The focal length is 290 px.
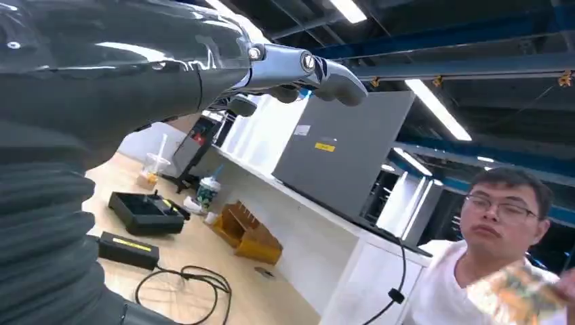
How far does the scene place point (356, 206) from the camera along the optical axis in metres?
0.519

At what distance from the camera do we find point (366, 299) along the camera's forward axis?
20.13 inches

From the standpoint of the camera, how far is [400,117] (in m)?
0.524
